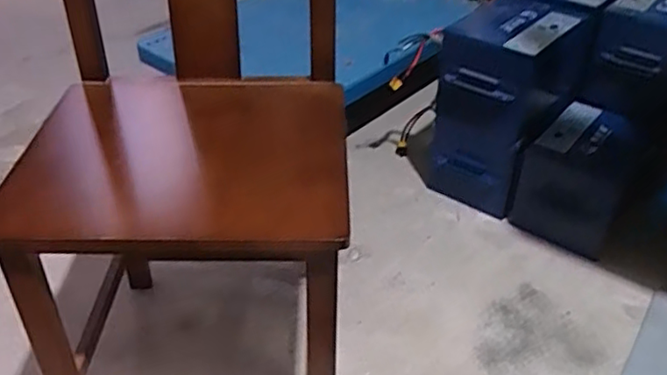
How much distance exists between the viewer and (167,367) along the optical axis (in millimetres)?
1053

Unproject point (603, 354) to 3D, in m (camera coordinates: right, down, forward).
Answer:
(0.444, 0.275, 1.038)

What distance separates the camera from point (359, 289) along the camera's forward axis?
1154 millimetres

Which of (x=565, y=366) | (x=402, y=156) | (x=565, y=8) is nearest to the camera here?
(x=565, y=366)

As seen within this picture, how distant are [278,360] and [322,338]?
304 mm

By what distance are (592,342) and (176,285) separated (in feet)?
2.411

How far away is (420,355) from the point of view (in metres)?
1.048

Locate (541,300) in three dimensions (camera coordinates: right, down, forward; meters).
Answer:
(0.376, 0.206, 1.141)

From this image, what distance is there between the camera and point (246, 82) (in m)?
0.947

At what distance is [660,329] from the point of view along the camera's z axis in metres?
1.072

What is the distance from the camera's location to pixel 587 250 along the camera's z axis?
1.229m

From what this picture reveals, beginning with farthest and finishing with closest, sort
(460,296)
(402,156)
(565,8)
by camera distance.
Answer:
(402,156) > (565,8) > (460,296)

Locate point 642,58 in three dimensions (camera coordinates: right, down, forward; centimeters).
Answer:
(62.2, -26.0, 127.2)

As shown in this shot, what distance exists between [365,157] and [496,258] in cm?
48.6

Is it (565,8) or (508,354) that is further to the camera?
(565,8)

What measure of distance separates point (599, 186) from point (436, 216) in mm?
334

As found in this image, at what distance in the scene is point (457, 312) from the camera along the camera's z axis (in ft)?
3.689

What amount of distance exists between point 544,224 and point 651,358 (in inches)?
12.93

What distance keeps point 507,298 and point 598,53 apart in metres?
0.555

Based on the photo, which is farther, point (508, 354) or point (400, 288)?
point (400, 288)

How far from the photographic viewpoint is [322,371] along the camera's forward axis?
800 mm

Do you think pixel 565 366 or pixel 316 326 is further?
pixel 565 366

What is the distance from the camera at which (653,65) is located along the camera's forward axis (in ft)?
4.177
